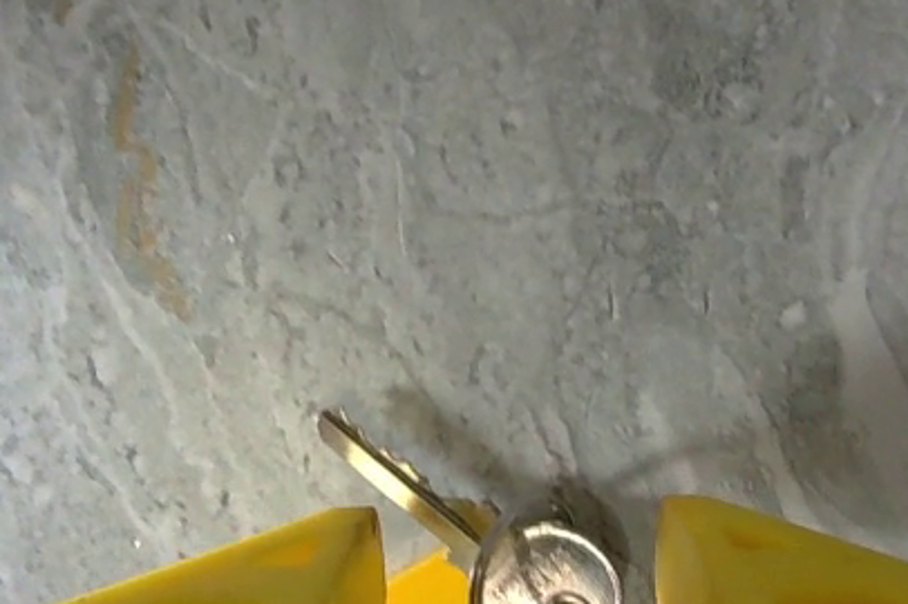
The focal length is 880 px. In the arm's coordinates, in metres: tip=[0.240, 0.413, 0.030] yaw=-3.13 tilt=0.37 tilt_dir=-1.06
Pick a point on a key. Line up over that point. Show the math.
Key: pixel (542, 591)
Going straight down, the gripper lands at: (534, 506)
Offset right in the image: about 0.001 m
Offset up in the image: about -0.010 m
Image right, in the arm's axes = (cos(yaw), sin(yaw)) = (cos(-3.13), sin(-3.13)) = (-1.000, -0.012)
Image up, in the arm's axes = (-sin(yaw), cos(yaw)) = (0.012, -1.000)
Move = offset right * image right + offset up * image up = 0.001 * (-1.000, -0.012) + (-0.010) * (0.012, -1.000) = (-0.001, 0.010) m
Goal = tip + move = (0.240, 0.413) + (-0.001, 0.010) = (0.239, 0.423) m
Length of the move = sqrt((-0.001)^2 + 0.010^2) = 0.010 m
Lined up before the move (within 0.02 m)? 0.010 < 0.02, so yes
